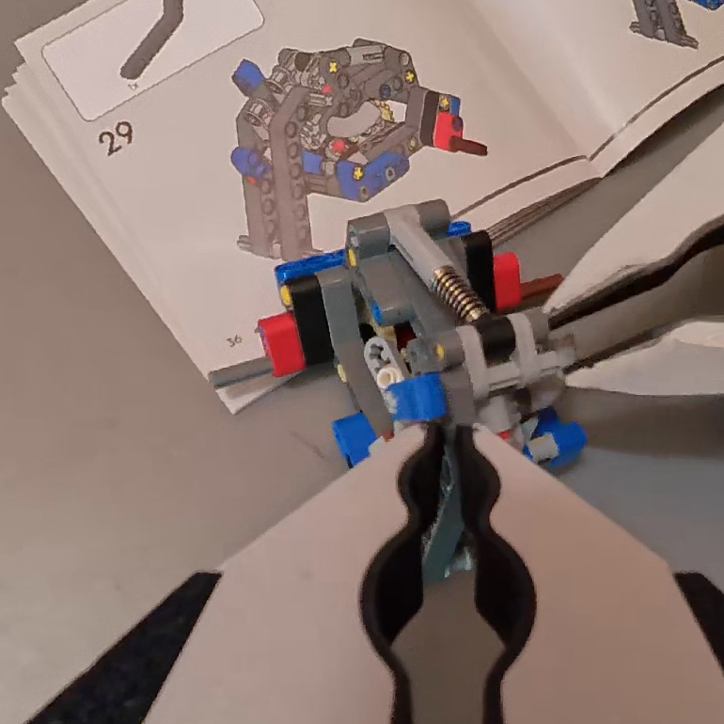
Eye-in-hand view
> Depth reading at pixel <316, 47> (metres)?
0.233
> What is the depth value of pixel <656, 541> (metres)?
0.204
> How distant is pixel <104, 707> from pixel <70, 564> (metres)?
0.121
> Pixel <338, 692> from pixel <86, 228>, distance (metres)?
0.174
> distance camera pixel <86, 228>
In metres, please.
0.222
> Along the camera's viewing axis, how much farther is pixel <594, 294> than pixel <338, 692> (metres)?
0.079
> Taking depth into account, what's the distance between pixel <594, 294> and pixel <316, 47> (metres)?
0.119
